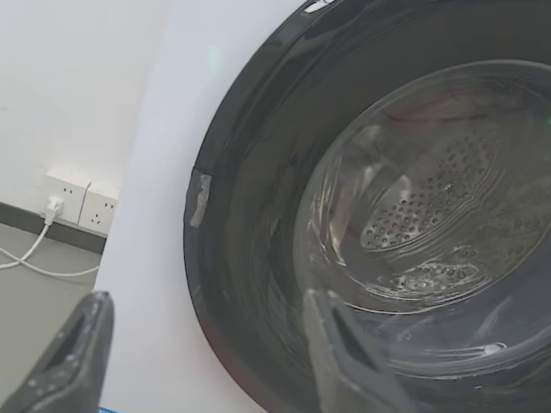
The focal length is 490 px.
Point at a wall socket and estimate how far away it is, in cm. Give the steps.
Position in the image: (101, 193)
Opposite edges: (91, 231), (106, 185)
Size in pixels = sqrt((106 - 91)^2 + (231 - 185)^2) = 48 px
Actual size ≈ 12.2 cm
Distance from the camera = focal length * actual size / size in pixels = 490 * 12.2 / 48 = 124.5 cm
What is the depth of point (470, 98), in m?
0.40
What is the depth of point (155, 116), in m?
0.40
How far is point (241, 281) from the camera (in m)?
0.45
